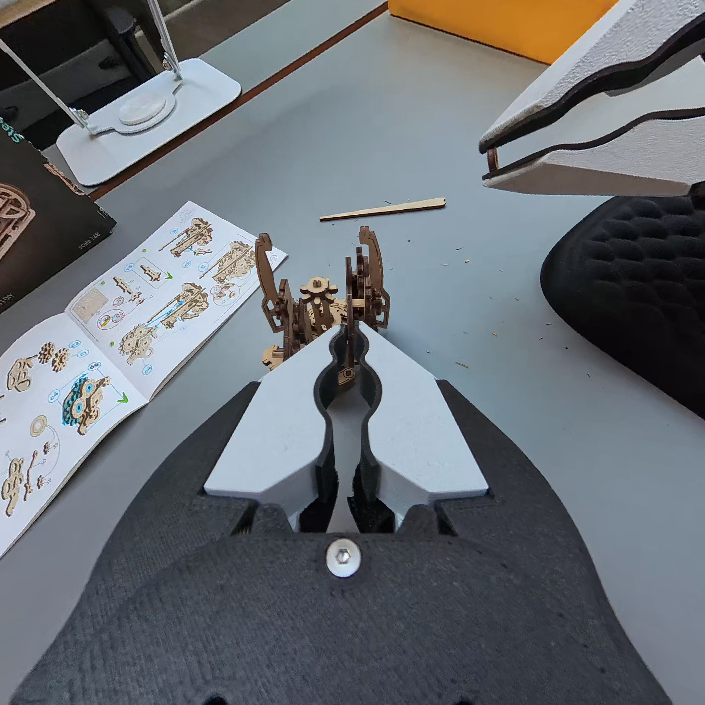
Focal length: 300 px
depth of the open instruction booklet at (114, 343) 0.235 m or so.
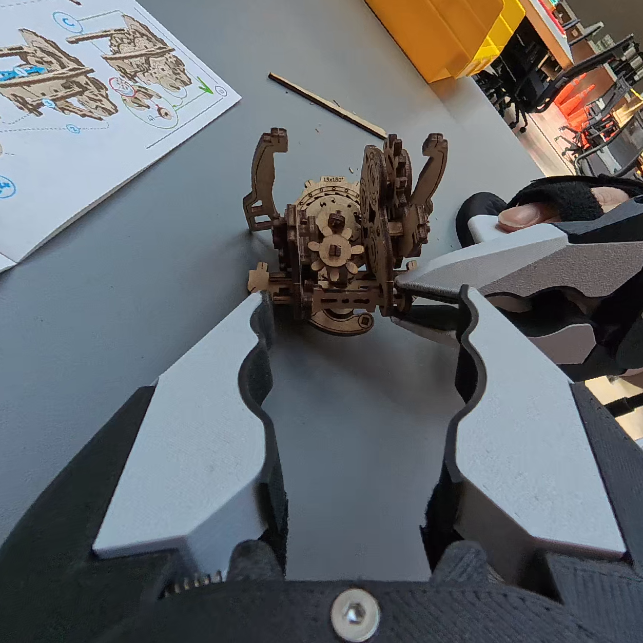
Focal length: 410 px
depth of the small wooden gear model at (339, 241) 0.125 m or so.
